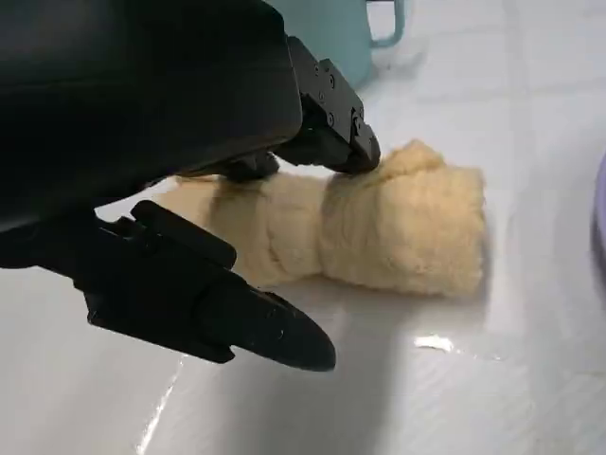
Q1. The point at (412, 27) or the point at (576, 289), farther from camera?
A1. The point at (412, 27)

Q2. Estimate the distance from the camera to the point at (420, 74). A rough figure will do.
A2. 0.31m

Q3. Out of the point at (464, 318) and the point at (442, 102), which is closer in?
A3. The point at (464, 318)

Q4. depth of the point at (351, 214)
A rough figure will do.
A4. 0.16m

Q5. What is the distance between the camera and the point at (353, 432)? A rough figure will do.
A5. 0.16m

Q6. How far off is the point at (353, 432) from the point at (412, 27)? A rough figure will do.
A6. 0.36m

